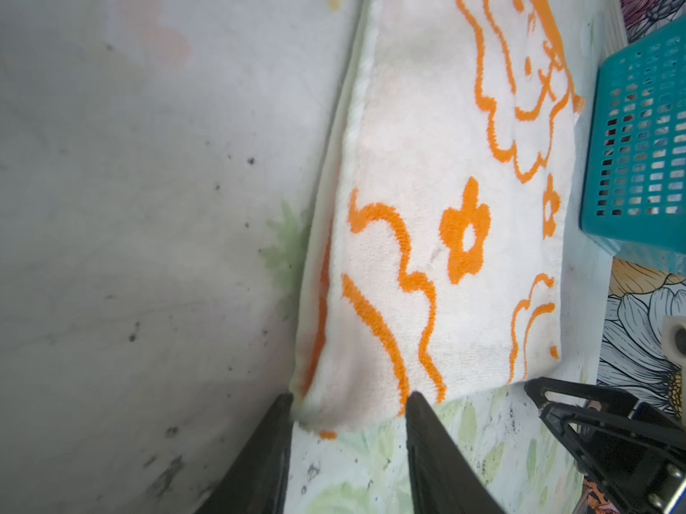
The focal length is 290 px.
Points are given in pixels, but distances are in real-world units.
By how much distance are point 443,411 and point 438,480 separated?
114 millimetres

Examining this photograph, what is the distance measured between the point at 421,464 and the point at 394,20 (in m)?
0.14

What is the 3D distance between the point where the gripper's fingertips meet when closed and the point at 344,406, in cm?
0.9

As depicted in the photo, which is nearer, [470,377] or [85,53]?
[85,53]

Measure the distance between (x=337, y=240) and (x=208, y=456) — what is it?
0.07 meters

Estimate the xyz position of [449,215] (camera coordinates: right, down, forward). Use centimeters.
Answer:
(5.0, -1.9, 13.4)

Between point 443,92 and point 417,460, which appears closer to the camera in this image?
point 417,460

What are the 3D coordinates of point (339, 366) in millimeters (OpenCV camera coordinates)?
(-1, 35, 102)

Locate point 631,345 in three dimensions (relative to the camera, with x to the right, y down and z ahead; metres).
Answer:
(0.553, 0.157, 0.543)

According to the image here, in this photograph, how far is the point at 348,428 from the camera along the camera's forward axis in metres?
0.11

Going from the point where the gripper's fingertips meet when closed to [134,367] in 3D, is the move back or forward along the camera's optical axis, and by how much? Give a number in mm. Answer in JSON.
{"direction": "back", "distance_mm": 24}

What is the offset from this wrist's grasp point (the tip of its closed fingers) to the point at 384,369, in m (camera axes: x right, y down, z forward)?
(0.015, -0.006, 0.021)

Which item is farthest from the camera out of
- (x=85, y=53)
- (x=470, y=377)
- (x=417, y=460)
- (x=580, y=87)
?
(x=580, y=87)

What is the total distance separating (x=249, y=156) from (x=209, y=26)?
31 millimetres

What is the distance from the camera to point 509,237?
182 millimetres

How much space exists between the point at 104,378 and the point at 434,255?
0.12 metres

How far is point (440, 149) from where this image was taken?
0.12 meters

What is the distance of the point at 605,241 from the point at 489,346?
0.29m

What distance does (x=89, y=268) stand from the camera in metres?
0.07

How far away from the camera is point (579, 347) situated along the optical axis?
1.305ft

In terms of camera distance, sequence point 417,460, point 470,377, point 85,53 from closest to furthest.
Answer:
1. point 85,53
2. point 417,460
3. point 470,377

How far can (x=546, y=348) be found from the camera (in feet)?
0.83

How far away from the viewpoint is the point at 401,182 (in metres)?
0.11

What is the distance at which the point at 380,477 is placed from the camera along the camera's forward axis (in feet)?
0.45

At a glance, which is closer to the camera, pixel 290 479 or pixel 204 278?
pixel 204 278

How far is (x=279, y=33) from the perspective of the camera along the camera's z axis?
84 mm

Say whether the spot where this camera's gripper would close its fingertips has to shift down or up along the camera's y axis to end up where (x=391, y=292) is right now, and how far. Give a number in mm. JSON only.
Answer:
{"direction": "up", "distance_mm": 35}
